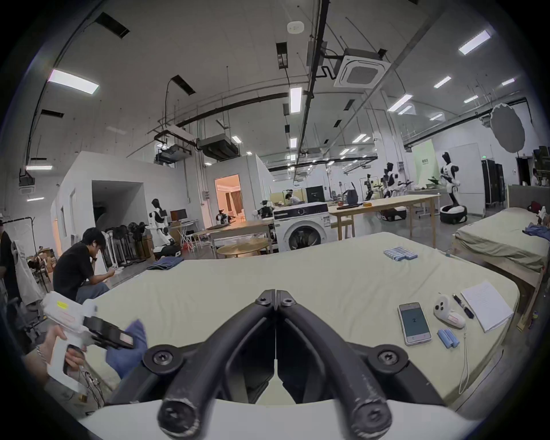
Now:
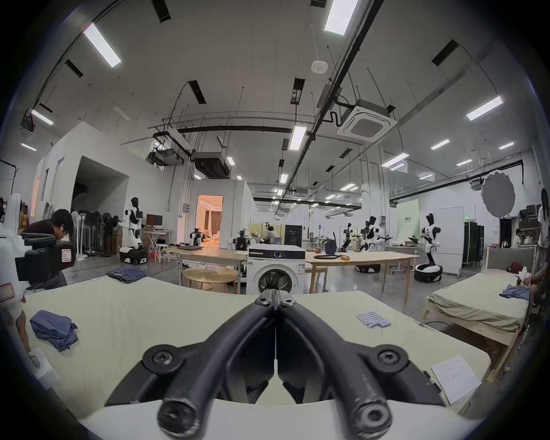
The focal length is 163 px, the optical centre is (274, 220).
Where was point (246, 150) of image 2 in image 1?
[249, 124]
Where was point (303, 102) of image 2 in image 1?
[292, 64]
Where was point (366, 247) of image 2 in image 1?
[389, 195]
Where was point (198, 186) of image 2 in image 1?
[212, 172]
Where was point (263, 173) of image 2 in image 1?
[272, 142]
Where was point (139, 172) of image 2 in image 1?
[151, 175]
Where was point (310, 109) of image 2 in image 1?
[301, 69]
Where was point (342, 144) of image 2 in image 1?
[343, 96]
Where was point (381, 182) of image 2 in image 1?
[391, 127]
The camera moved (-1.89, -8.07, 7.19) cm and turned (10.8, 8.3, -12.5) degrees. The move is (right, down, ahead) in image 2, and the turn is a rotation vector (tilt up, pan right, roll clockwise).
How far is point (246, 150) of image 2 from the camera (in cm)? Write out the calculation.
Match in image 1: (249, 124)
Lens distortion: too large to triangulate
Estimated depth ≈ 798.4 cm
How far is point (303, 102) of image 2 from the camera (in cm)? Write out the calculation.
Match in image 1: (292, 64)
Lens distortion: too large to triangulate
Estimated depth ≈ 454.1 cm
